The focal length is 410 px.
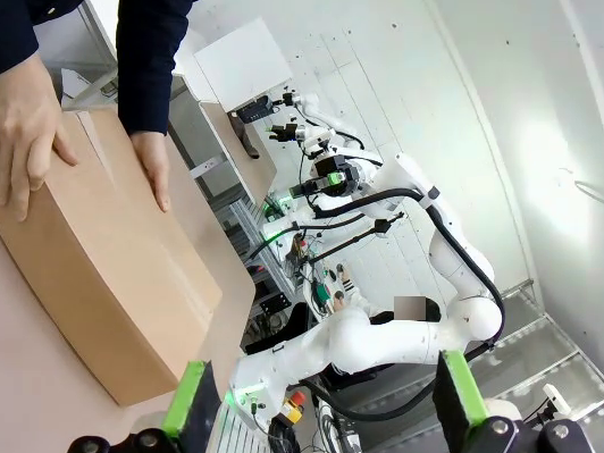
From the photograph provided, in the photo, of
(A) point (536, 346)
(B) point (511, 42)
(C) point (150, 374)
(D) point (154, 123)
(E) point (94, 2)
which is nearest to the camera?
(C) point (150, 374)

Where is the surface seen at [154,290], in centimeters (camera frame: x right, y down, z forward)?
(-17.9, 7.7, 47.6)

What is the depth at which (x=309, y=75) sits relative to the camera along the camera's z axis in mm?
3051

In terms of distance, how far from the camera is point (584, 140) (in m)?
2.23

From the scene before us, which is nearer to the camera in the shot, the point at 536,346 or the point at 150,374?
the point at 150,374

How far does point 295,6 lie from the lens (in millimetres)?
2856

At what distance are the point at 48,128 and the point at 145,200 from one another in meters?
0.22

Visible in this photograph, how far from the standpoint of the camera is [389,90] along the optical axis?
3.10m

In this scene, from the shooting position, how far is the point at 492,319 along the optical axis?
82.4 centimetres

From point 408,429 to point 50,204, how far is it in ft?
12.07

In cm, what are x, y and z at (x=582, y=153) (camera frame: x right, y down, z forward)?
(188.0, -49.7, 229.1)

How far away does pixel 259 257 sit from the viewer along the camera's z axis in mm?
1998

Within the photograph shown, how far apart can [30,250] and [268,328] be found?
2.37m

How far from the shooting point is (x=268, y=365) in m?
0.98

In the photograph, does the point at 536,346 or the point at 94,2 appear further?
the point at 536,346

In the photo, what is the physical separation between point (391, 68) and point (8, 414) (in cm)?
325.2

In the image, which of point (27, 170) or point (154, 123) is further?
point (154, 123)

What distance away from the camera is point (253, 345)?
2.42 m

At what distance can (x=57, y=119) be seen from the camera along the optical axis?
0.36 metres

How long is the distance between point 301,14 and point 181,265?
2.86 metres

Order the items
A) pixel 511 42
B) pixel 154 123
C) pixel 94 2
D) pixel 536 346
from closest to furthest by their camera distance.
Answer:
pixel 154 123 → pixel 94 2 → pixel 511 42 → pixel 536 346

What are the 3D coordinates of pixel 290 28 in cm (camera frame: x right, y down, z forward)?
(-8.7, -151.4, 292.1)

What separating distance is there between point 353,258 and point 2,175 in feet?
10.52
